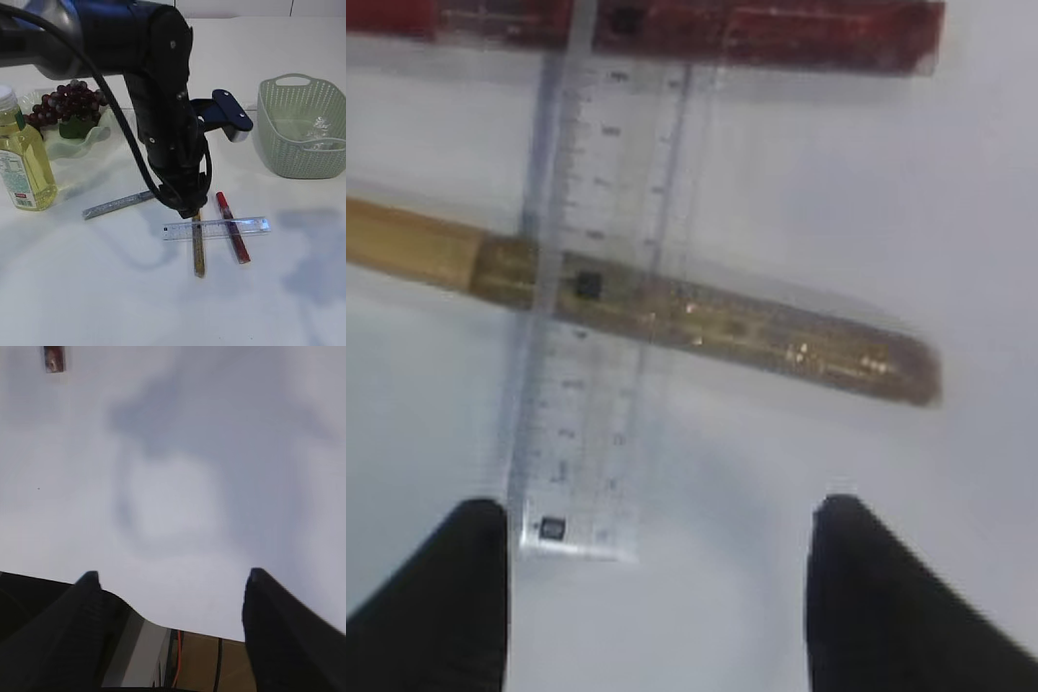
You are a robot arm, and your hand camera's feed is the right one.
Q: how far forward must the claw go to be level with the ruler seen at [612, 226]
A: Approximately 9.1 centimeters
